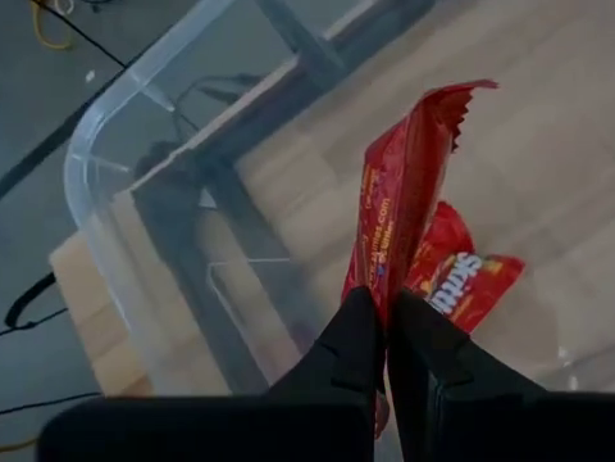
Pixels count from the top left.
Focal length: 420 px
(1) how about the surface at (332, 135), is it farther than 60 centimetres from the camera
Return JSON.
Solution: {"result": false}
